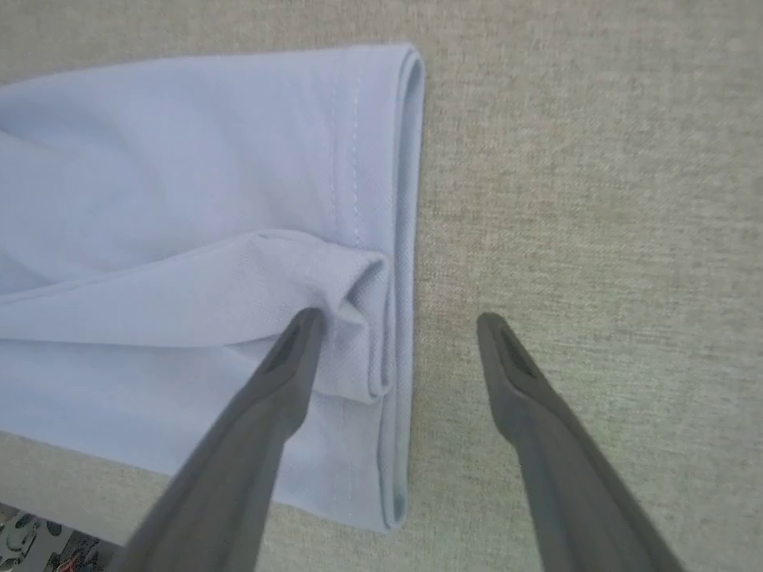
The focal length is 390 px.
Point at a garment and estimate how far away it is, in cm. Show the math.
Position in the image: (135, 205)
Endpoints: (149, 62), (149, 469)
Size in pixels = 469 − 62 = 407 px
Real size ≈ 14.9 cm
Distance from the camera = focal length × real size / size in pixels = 390 × 14.9 / 407 = 14.3 cm
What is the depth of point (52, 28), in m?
0.141
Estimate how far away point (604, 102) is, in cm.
10.0
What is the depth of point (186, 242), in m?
0.132
